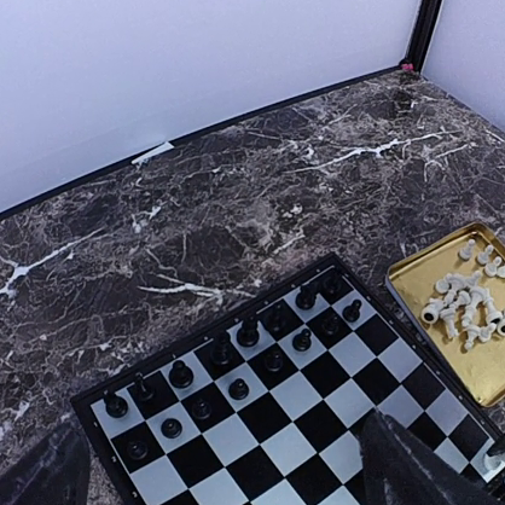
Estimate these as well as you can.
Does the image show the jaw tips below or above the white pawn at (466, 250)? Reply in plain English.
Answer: The jaw tips appear below the white pawn at (466, 250) in the image.
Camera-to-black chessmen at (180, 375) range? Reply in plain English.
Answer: Estimated at 304 mm.
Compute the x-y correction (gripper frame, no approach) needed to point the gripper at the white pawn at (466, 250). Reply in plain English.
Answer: To center the white pawn at (466, 250) on the tool axis, the gripper moves 279 mm to the right and 106 mm down.
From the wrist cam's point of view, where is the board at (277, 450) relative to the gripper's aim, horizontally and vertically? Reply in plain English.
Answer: Approximately 42 mm to the right and 180 mm down.
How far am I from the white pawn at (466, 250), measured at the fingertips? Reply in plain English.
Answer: 426 mm away.
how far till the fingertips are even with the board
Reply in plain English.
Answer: That'd be 123 mm.
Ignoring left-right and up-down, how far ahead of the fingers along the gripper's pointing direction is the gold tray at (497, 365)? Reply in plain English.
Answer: Around 182 mm forward.
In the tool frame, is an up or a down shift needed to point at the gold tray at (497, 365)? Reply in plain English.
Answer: For pointing at the gold tray at (497, 365), the required vertical shift in the end effector's frame is down.
